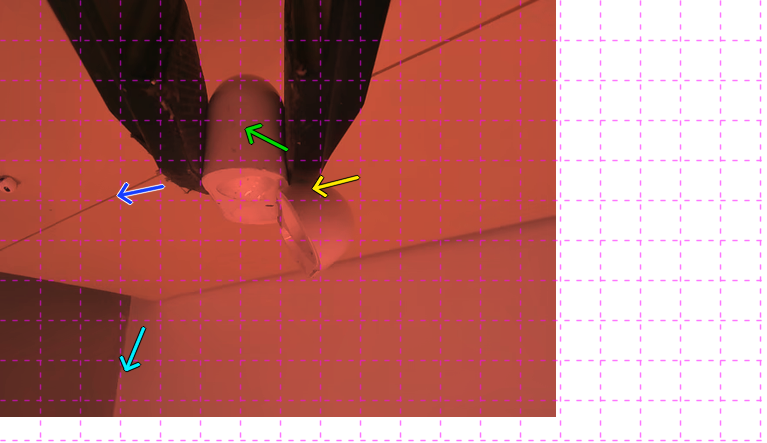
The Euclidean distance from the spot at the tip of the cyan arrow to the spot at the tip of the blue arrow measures 64.8 cm.
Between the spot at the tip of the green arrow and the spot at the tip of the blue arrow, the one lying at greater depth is the spot at the tip of the blue arrow.
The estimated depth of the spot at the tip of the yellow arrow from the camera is 8.2 cm.
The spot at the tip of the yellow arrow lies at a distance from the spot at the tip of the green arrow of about 2.1 cm.
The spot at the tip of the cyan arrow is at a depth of 83.0 cm.
